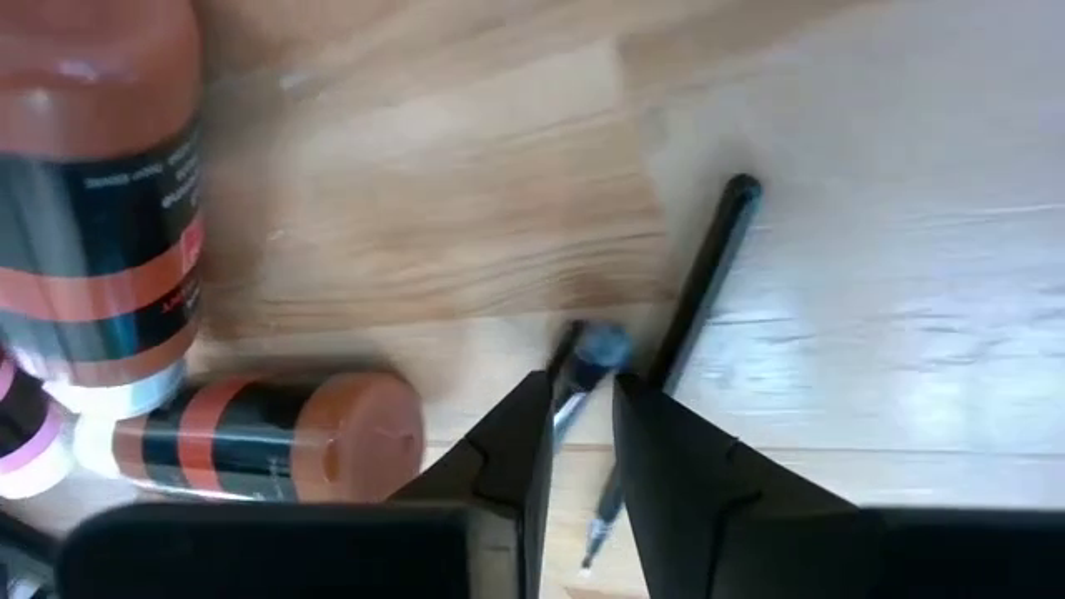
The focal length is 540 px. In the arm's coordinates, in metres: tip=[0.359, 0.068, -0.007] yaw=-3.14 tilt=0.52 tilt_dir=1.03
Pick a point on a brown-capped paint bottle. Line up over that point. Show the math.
Brown-capped paint bottle: pixel (102, 225)
Where the gripper would land: (586, 387)
Gap right in the image ≈ -0.067 m
Gap up in the image ≈ 0.045 m
Image right, in the arm's axes = (cos(yaw), sin(yaw)) = (cos(-3.14), sin(-3.14)) = (-1.000, -0.002)
Image up, in the arm's axes = (-sin(yaw), cos(yaw)) = (0.002, -1.000)
Move = gap right × image right + gap up × image up = -0.067 × (-1.000, -0.002) + 0.045 × (0.002, -1.000) = (0.067, -0.045) m
Goal = tip + move = (0.359, 0.068) + (0.067, -0.045) = (0.426, 0.023) m
Length of the move = √(0.067² + (-0.045)²) = 0.081 m
Lined up before moving (within 0.02 m)? 0.081 ≥ 0.02, so no
